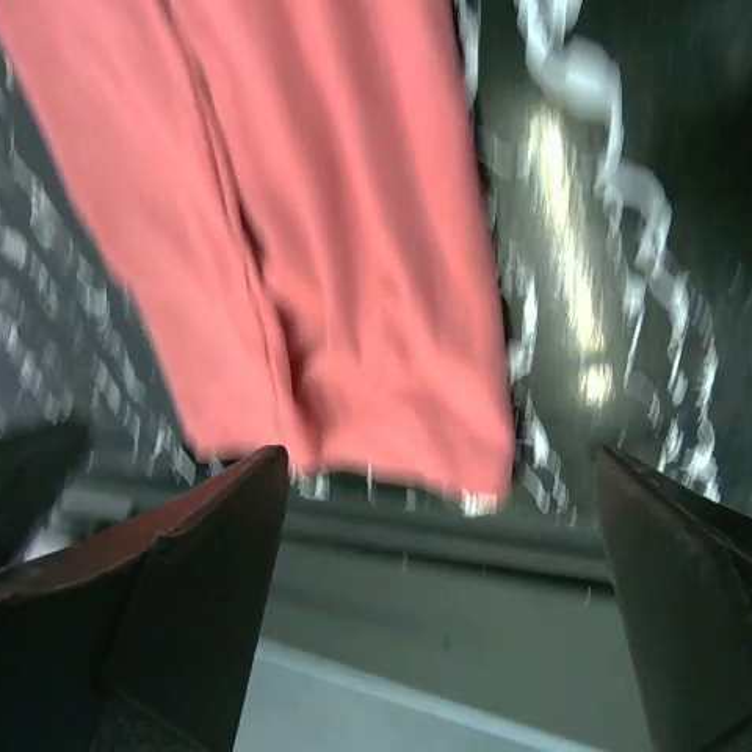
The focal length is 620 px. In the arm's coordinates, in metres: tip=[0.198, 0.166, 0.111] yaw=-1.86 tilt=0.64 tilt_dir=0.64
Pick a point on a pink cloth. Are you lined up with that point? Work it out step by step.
Pink cloth: pixel (263, 157)
Going straight down, the gripper lands at: (580, 321)
Offset right in the picture ~ -0.137 m
Offset up in the picture ~ 0.049 m
Picture right, in the arm's axes = (cos(yaw), sin(yaw)) = (cos(-1.86), sin(-1.86)) = (-0.285, -0.958)
Picture up, in the arm's axes = (-sin(yaw), cos(yaw)) = (0.958, -0.285)
Move = offset right * picture right + offset up * picture up = -0.137 * (-0.285, -0.958) + 0.049 * (0.958, -0.285) = (0.086, 0.117) m
Goal = tip + move = (0.198, 0.166) + (0.086, 0.117) = (0.284, 0.283) m
Distance to move = sqrt(0.086**2 + 0.117**2) = 0.145 m
Lined up (within 0.02 m)? 0.145 >= 0.02, so no
